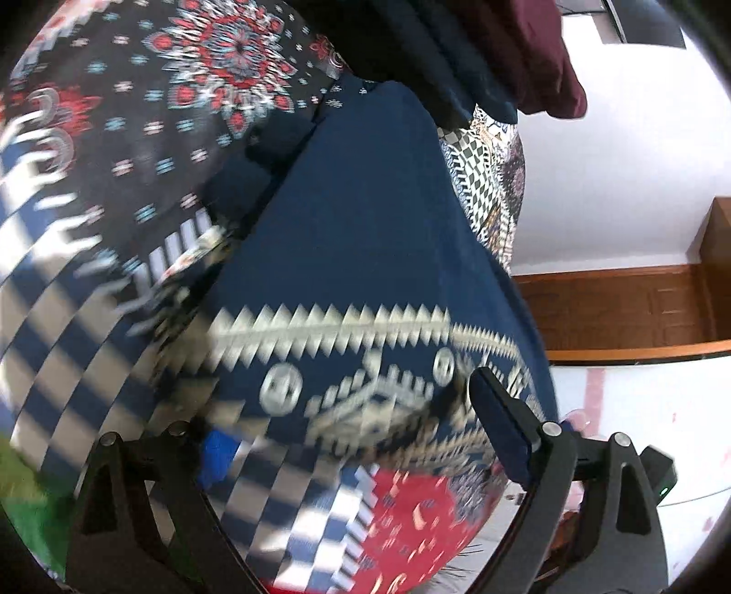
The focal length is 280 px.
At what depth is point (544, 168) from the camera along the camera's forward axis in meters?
1.234

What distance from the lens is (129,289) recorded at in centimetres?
7.5

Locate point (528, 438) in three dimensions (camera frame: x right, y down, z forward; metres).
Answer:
(0.050, 0.043, 0.066)

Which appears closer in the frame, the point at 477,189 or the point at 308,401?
the point at 308,401

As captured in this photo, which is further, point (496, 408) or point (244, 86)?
point (244, 86)

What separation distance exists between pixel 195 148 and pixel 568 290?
2286 mm

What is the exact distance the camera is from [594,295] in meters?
1.540

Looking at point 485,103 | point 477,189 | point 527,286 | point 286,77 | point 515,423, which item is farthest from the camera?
point 527,286

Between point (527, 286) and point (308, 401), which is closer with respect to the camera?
point (308, 401)

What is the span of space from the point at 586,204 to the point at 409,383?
75.45 inches

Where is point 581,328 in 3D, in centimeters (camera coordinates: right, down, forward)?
(151.8, 23.0, 151.1)

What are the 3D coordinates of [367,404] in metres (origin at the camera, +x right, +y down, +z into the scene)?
(0.001, 0.039, 0.095)

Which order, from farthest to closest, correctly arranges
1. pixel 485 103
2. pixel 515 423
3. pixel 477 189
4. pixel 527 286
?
1. pixel 527 286
2. pixel 477 189
3. pixel 485 103
4. pixel 515 423

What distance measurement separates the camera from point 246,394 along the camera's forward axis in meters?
0.075

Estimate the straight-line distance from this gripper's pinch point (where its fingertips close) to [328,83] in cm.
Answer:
19.3

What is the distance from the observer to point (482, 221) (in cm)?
34.7

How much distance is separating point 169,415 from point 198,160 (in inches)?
4.09

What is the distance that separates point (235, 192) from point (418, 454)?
5.64 inches

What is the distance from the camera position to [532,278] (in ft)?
6.493

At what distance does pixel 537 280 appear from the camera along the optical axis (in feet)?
6.348

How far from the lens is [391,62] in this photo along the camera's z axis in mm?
175

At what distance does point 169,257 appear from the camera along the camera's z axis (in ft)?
0.290

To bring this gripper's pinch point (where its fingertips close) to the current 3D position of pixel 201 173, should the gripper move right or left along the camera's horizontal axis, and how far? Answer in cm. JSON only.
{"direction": "left", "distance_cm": 7.2}

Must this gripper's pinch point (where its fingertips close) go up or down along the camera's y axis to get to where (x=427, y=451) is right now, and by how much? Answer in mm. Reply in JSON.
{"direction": "down", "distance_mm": 35}

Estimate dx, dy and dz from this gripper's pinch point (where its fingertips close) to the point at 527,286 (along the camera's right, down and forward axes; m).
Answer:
(1.304, -0.108, 1.846)

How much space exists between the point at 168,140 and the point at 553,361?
4.844 feet

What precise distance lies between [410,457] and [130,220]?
15.0cm
